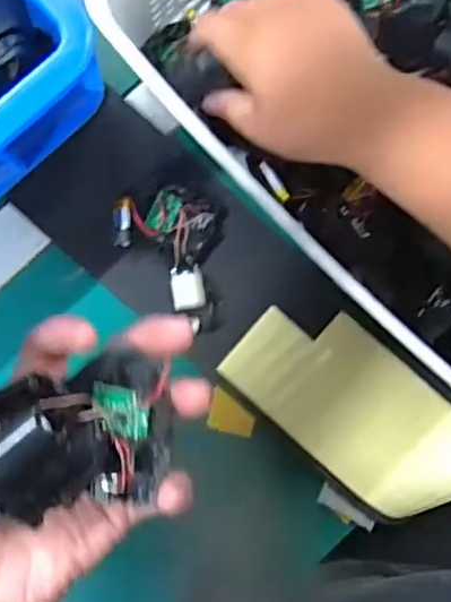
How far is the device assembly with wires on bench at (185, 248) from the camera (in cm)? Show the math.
Edge pixels: (194, 192), (195, 333)
Physical size ≈ 9.7 cm
Size in pixels = √((195 − 194)² + (333 − 192)²) = 141 px
Focal length ≈ 660 px
Depth = focal length × physical size / size in pixels = 660 × 9.7 / 141 = 45.4 cm
